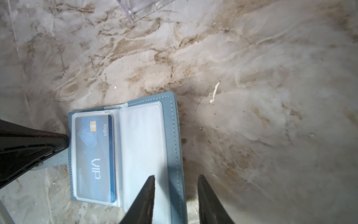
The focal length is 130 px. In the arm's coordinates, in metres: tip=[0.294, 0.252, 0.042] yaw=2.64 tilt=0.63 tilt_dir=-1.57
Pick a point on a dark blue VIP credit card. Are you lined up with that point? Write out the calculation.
Dark blue VIP credit card: at (94, 155)
Going straight down, the gripper lands at: (174, 182)
Error right in the picture ≈ -0.097 m
Error up in the picture ≈ 0.009 m
Picture right, in the arm's axes = (cos(yaw), sin(yaw)) = (cos(2.64), sin(2.64)) = (-0.877, 0.481)
Picture up, in the arm's axes = (-sin(yaw), cos(yaw)) = (-0.481, -0.877)
Move = error right × picture right + error up × picture up = -0.097 × (-0.877, 0.481) + 0.009 × (-0.481, -0.877) = (0.081, -0.055) m
Target = tip + move = (0.294, 0.252) + (0.081, -0.055) = (0.375, 0.197) m
Distance to move = √(0.081² + (-0.055)²) = 0.098 m
Lined up (within 0.02 m)? 0.098 ≥ 0.02, so no
